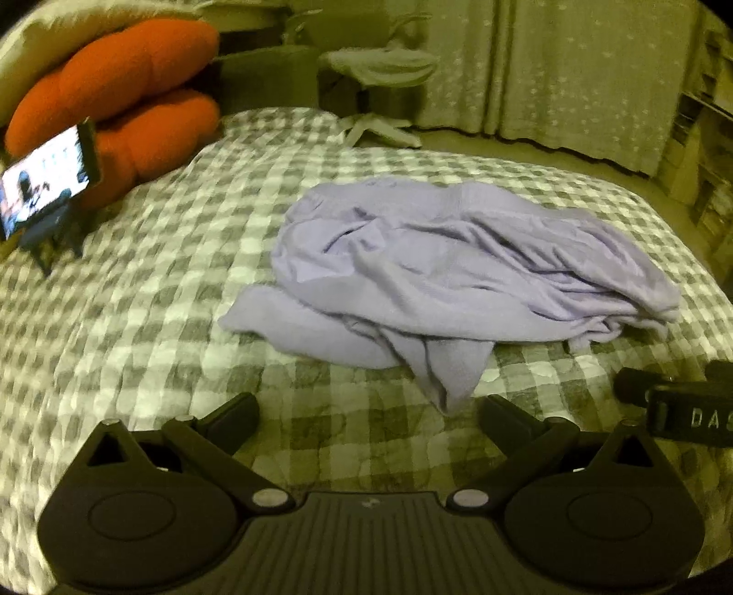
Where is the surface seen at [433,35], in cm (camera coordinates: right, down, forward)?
(32.0, -140.6, 125.7)

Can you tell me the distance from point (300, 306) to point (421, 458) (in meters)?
0.098

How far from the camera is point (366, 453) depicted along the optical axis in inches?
5.50

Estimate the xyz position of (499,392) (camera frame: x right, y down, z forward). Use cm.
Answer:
(6.5, 3.8, 16.0)

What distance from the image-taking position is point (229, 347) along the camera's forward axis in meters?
0.174

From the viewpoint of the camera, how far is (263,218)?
25.4cm

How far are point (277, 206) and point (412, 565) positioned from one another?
0.272 metres

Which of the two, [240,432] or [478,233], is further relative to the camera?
[478,233]

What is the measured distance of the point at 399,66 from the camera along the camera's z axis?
101.2 cm

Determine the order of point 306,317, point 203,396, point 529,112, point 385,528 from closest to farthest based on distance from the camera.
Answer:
point 385,528 < point 203,396 < point 306,317 < point 529,112

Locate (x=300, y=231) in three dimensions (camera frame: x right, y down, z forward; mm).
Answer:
(-41, -51, 197)

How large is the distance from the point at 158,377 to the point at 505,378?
183 mm

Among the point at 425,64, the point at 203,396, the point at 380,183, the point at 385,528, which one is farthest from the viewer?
the point at 425,64

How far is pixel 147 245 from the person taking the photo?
242mm

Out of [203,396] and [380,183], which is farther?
[380,183]

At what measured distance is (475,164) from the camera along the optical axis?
35.3 centimetres

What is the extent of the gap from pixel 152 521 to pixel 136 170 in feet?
1.452

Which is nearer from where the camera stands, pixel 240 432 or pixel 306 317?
pixel 240 432

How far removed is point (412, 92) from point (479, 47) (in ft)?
1.476

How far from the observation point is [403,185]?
0.236 meters

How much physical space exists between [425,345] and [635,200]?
403mm

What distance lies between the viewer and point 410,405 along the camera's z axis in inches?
6.12

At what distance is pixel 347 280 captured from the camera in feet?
0.573
